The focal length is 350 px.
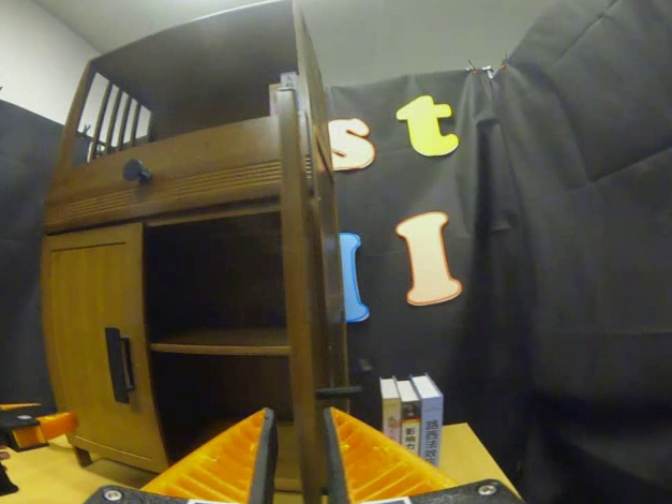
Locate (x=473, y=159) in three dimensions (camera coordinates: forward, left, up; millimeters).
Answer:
(941, -416, 311)

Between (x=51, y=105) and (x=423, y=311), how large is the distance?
2.145 m

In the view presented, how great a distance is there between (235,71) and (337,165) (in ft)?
1.477

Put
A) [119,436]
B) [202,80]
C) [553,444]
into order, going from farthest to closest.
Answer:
[202,80]
[553,444]
[119,436]

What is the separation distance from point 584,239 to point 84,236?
1005mm

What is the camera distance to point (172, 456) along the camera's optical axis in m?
0.407

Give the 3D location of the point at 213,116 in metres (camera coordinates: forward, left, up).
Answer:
(0.876, 0.342, 0.447)

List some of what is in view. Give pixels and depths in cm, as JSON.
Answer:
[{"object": "desk", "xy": [468, 450], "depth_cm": 52.1}]

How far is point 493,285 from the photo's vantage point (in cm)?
83.9

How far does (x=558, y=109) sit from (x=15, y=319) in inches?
79.20

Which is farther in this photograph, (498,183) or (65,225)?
(498,183)

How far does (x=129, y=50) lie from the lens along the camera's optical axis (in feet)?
2.099

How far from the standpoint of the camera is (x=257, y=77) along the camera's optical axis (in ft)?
2.713

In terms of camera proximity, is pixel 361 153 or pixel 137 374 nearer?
pixel 137 374

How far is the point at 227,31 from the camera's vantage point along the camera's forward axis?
0.642 metres

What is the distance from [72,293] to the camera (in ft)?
1.461

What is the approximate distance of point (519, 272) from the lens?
794mm

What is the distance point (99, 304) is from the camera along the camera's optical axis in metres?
0.440
